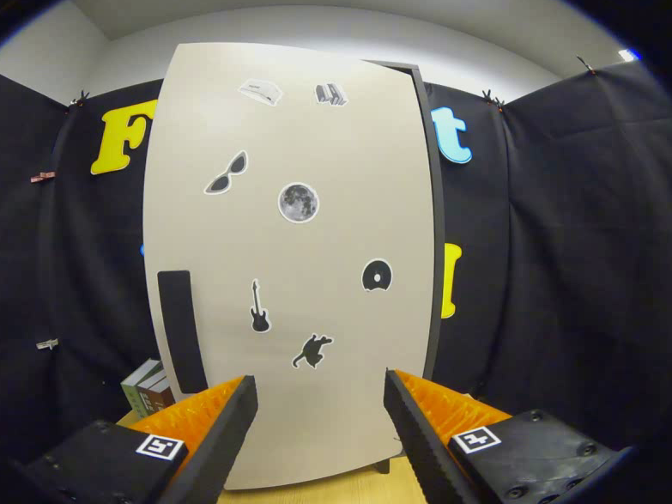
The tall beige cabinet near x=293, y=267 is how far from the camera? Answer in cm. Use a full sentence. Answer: In this image, the depth of the tall beige cabinet near x=293, y=267 is roughly 31 cm.
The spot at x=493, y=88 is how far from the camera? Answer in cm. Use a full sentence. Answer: In this image, the depth of the spot at x=493, y=88 is roughly 111 cm.
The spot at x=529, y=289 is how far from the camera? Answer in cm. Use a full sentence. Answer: In this image, the depth of the spot at x=529, y=289 is roughly 106 cm.
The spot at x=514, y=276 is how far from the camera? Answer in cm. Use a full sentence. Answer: In this image, the depth of the spot at x=514, y=276 is roughly 113 cm.
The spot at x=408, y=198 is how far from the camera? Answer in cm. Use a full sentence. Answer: In this image, the depth of the spot at x=408, y=198 is roughly 37 cm.
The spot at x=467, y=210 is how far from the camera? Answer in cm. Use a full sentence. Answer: In this image, the depth of the spot at x=467, y=210 is roughly 110 cm.
